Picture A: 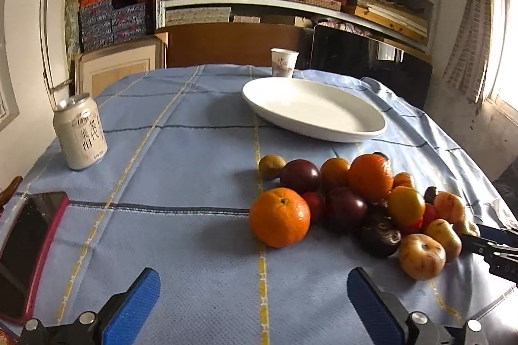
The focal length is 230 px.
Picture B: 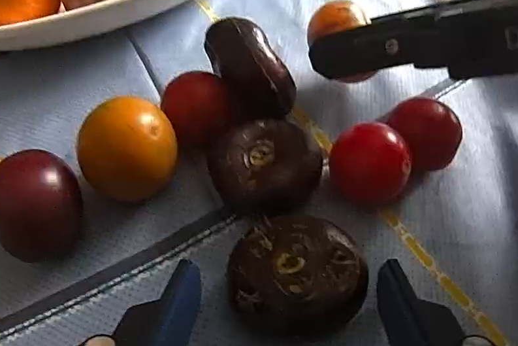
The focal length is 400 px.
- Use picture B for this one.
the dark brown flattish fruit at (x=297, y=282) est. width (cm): 4.3
